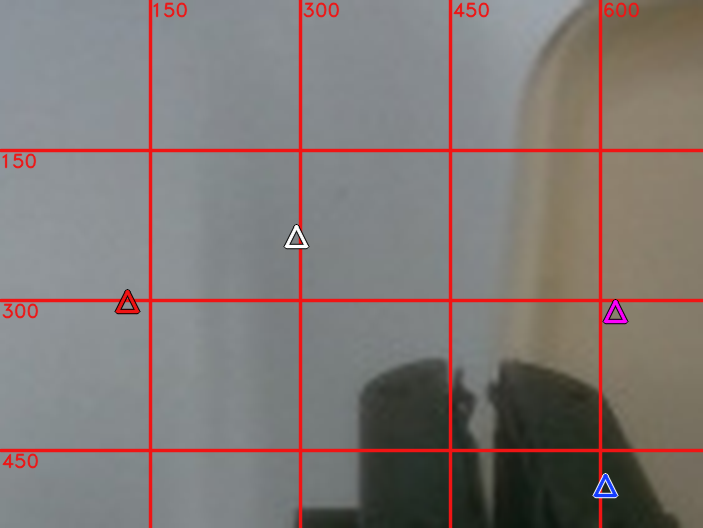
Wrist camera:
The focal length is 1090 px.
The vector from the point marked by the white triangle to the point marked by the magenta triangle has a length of 2.6 inches.
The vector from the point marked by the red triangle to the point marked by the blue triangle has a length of 4.7 inches.
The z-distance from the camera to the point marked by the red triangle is 7.4 inches.
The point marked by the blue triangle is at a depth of 3.4 inches.
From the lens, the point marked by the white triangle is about 8.0 inches away.
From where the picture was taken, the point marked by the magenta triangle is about 6.4 inches away.
